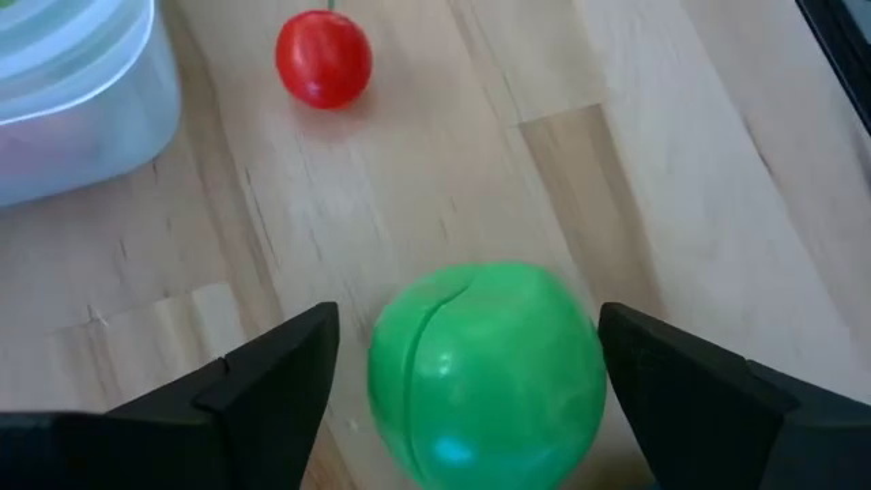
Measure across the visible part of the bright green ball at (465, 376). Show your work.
Real span ≈ 5.0 cm
Edges: (369, 376), (604, 376)
Span in the image = 604 - 369 = 235 px
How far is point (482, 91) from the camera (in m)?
0.14
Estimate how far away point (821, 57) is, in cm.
17.3
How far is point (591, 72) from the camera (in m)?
0.15
